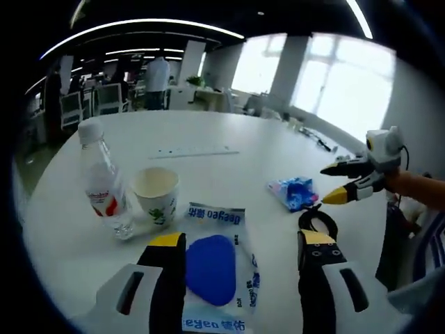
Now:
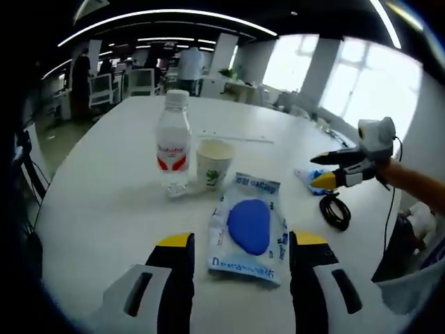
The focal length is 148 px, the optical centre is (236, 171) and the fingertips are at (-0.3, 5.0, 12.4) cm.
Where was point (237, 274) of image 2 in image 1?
[198, 332]
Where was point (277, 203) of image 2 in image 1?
[243, 235]
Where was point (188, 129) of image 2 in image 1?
[109, 168]
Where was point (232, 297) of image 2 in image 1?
out of view
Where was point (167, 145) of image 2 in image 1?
[91, 190]
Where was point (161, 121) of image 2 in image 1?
[83, 161]
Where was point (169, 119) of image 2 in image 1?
[88, 158]
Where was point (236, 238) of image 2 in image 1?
[193, 287]
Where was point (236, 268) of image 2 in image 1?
[196, 327]
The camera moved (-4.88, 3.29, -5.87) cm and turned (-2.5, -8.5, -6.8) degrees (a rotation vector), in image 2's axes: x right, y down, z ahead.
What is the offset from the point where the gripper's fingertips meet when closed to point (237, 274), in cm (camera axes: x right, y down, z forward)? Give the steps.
In image 1: (198, 332)
Lens distortion: too large to triangulate
Estimated depth ≈ 17.1 cm
Right of the camera ≈ 0.1 cm
Down from the camera ≈ 14.4 cm
From the fingertips = (right, down, depth) − fingertips = (0.1, 14.4, 17.1) − (-0.3, 5.0, 12.4) = (0.4, 9.4, 4.7) cm
Between the fingers? no
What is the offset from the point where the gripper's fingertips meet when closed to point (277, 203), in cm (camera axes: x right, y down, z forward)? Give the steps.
In image 1: (243, 235)
Lens distortion: too large to triangulate
Estimated depth ≈ 29.2 cm
Right of the camera ≈ 8.3 cm
Down from the camera ≈ 6.6 cm
From the fingertips = (right, down, depth) − fingertips = (8.3, 6.6, 29.2) − (-0.3, 5.0, 12.4) = (8.6, 1.6, 16.8) cm
Between the fingers? no
